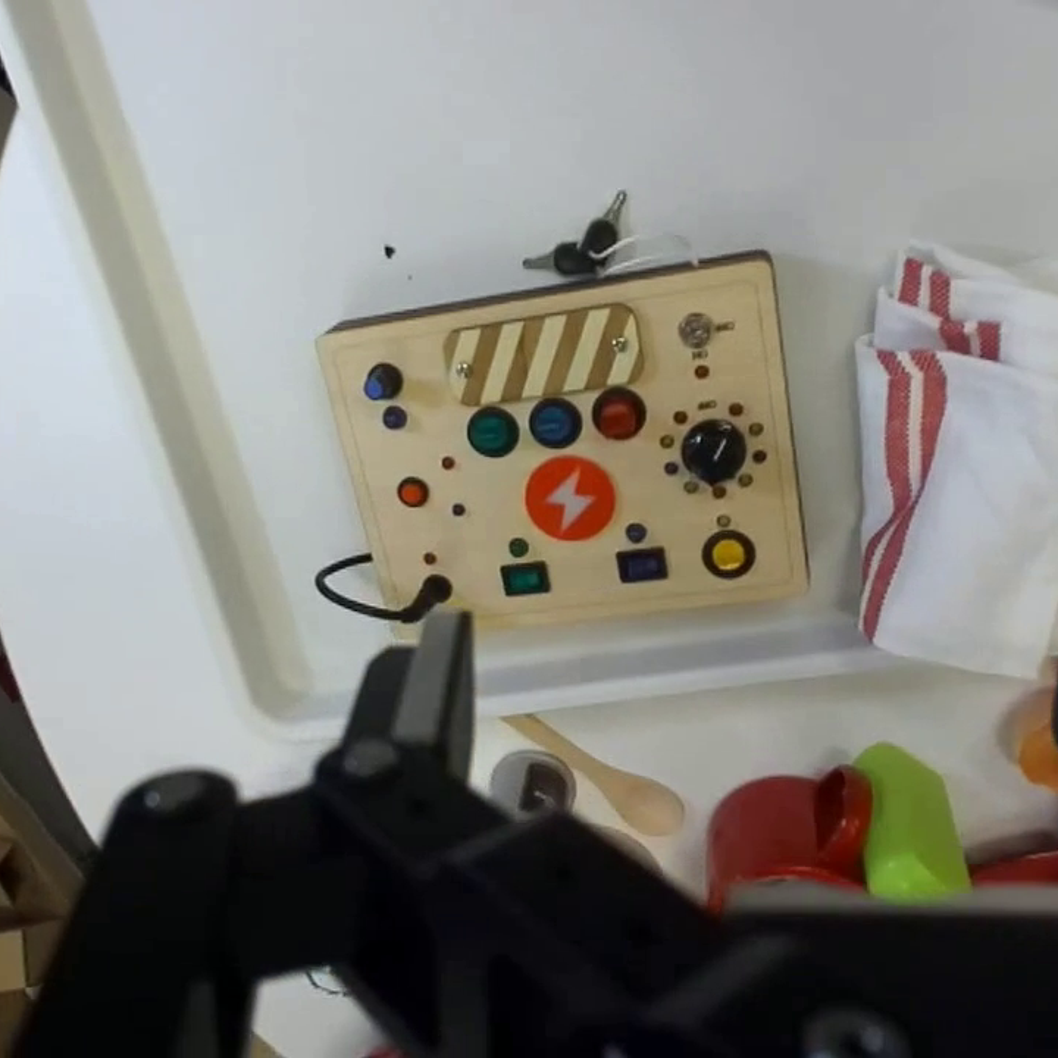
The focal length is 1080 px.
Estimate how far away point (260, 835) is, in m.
0.109
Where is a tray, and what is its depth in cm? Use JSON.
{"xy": [498, 131], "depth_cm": 44.5}
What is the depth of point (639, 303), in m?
0.433
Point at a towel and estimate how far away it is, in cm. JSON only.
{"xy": [977, 494], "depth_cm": 41.0}
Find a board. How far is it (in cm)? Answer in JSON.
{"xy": [641, 487], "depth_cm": 46.5}
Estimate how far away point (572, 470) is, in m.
0.466
